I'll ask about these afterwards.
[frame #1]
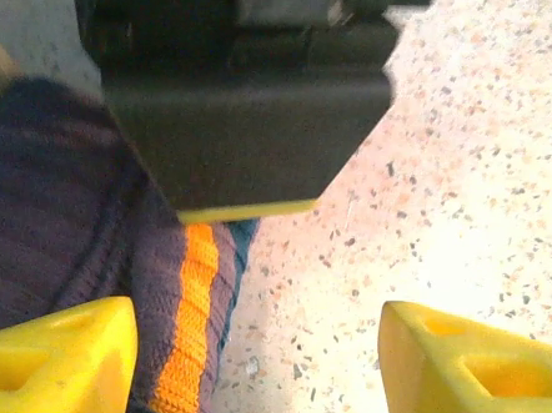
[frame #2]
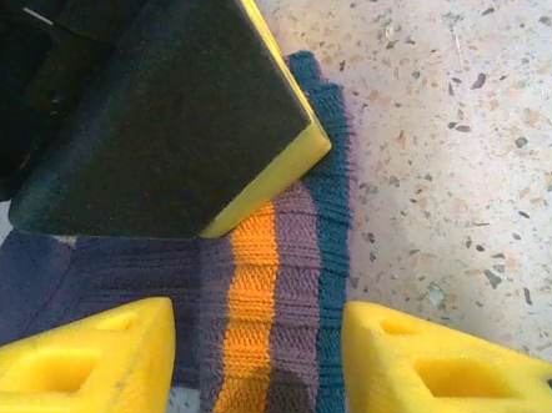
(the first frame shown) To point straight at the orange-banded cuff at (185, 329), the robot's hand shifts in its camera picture down.
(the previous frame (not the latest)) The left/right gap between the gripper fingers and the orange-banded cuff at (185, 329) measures 0.016 m left.
